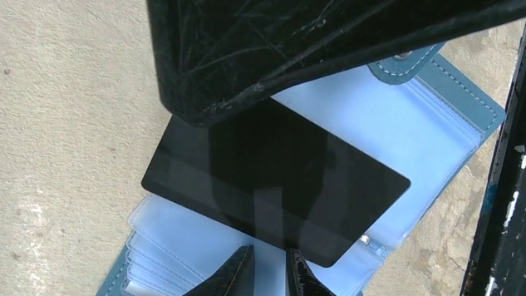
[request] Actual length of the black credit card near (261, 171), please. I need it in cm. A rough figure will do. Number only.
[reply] 9
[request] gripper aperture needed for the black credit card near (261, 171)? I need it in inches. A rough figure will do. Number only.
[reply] 2
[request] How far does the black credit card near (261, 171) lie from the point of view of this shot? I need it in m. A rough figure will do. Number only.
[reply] 0.14
